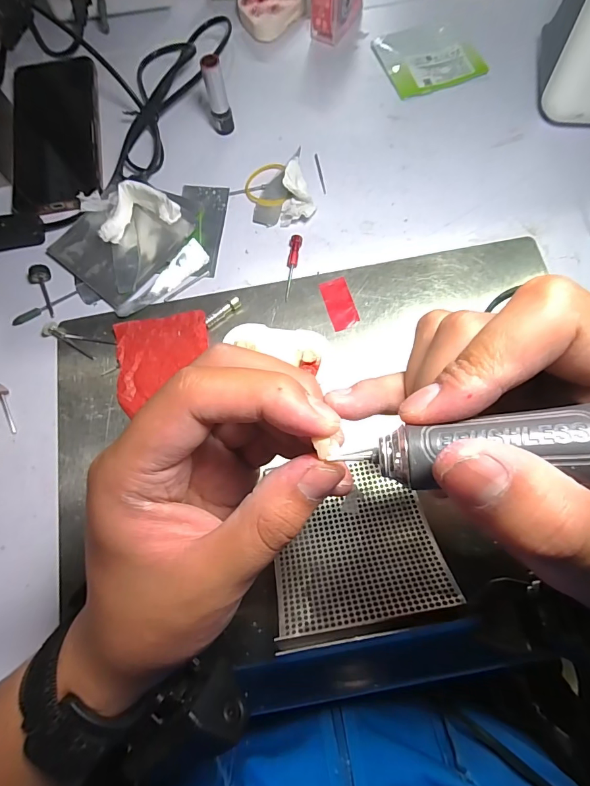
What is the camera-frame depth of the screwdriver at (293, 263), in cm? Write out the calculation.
Edge pixels: (299, 235), (285, 299)
Physical size across the line of sight ≈ 5.4 cm
Size in pixels = √((299 − 285)² + (299 − 235)²) = 66 px
Focal length ≈ 390 px
Depth = focal length × physical size / size in pixels = 390 × 5.4 / 66 = 31.9 cm
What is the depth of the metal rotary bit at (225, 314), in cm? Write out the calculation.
Edge pixels: (206, 325), (240, 301)
Physical size across the line of sight ≈ 3.4 cm
Size in pixels = √((240 − 206)² + (325 − 301)²) = 42 px
Depth = focal length × physical size / size in pixels = 390 × 3.4 / 42 = 31.6 cm
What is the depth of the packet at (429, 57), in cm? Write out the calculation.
Edge pixels: (386, 75), (475, 48)
Physical size across the line of sight ≈ 9.1 cm
Size in pixels = √((475 − 386)² + (75 − 48)²) = 93 px
Depth = focal length × physical size / size in pixels = 390 × 9.1 / 93 = 38.2 cm
